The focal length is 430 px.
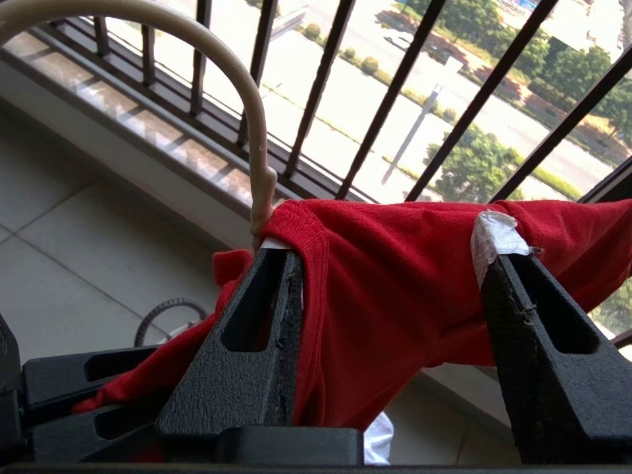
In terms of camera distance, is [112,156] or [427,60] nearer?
[427,60]

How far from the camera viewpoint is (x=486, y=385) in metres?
0.962

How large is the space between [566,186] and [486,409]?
0.599 metres

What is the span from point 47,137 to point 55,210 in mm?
230

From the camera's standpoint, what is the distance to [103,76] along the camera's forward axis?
1.041 meters

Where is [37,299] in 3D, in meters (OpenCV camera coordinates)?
(-0.622, 0.142, 1.021)

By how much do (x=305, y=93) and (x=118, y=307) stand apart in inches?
26.09

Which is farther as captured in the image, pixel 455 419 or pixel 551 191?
pixel 455 419

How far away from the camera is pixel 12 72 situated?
1092 millimetres

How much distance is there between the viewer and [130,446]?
0.518 ft

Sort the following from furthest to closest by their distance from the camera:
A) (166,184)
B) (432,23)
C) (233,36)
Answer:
(166,184) > (233,36) > (432,23)

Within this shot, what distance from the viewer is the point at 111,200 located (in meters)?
1.212

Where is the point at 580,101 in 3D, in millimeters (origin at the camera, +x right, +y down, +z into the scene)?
(393, -201, 598)

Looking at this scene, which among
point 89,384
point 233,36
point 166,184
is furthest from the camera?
point 166,184

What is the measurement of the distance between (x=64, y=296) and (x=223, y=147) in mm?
503

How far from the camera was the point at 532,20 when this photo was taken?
1.822 ft

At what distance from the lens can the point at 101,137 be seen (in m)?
1.087

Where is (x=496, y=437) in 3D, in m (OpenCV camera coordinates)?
(0.472, 0.526, 1.076)

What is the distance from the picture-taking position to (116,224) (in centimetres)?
117.4

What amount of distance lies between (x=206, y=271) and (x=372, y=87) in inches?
25.96

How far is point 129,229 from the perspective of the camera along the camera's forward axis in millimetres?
1176

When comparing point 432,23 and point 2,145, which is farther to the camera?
point 2,145

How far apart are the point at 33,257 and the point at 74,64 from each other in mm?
466
